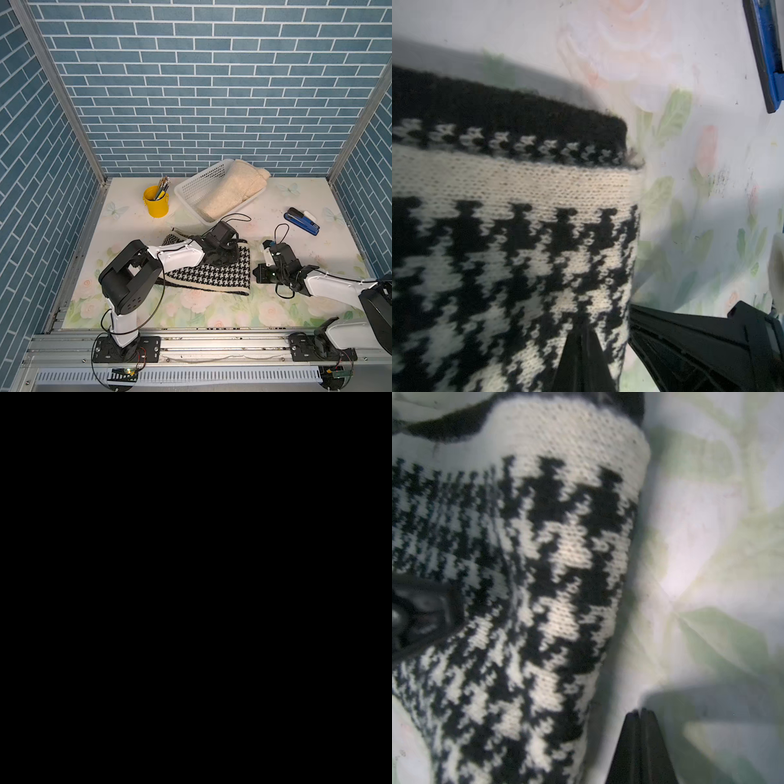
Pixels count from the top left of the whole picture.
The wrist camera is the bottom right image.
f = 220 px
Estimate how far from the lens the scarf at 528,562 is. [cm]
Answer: 8.3 cm.
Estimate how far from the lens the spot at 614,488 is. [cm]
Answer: 7.5 cm.
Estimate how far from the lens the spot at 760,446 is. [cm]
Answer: 7.0 cm.
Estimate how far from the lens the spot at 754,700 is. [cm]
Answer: 6.7 cm.
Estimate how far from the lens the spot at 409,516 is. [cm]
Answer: 19.9 cm.
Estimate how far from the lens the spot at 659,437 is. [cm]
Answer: 9.5 cm.
